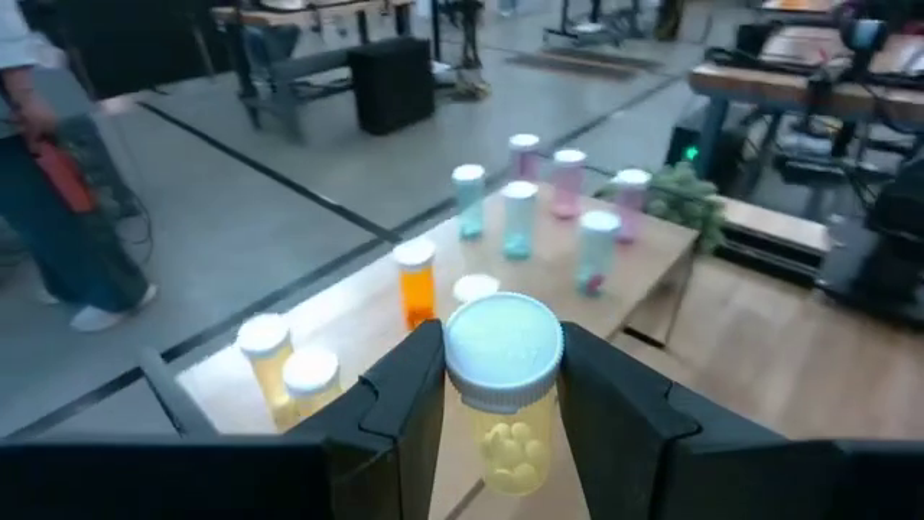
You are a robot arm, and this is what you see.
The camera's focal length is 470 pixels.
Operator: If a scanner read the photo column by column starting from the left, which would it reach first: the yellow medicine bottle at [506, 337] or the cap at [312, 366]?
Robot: the cap
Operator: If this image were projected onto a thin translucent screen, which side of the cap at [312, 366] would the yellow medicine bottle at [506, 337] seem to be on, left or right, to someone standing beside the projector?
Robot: right
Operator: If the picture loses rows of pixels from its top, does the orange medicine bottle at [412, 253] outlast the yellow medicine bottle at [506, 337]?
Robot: no
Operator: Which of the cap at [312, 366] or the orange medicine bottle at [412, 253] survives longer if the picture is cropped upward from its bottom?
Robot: the orange medicine bottle
